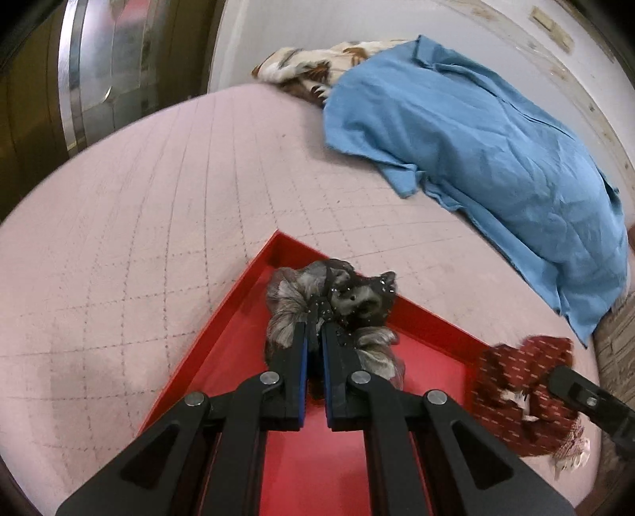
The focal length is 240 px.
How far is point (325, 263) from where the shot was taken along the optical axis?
0.15 m

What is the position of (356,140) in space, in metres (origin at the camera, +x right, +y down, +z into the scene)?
(0.070, -0.216, 0.376)

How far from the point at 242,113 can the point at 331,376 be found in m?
0.45

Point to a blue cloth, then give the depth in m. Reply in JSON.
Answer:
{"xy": [476, 130], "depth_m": 0.348}

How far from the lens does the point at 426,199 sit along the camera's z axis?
388mm

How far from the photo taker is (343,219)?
27.1 cm

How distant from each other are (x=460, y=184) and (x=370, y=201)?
0.22 meters

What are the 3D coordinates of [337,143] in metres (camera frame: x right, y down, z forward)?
(0.032, -0.184, 0.332)

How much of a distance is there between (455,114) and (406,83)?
0.12 m

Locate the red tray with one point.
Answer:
[222,329]

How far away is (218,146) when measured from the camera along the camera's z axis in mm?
291

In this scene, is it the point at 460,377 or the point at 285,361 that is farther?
the point at 460,377

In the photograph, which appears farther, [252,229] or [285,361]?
[252,229]

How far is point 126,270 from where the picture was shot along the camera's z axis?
153 mm

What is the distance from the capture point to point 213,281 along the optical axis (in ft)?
0.58

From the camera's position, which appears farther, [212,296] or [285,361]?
[212,296]

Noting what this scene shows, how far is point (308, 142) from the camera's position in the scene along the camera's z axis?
0.36 metres

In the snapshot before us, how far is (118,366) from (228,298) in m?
0.10

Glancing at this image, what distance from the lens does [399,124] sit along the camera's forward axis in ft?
1.19
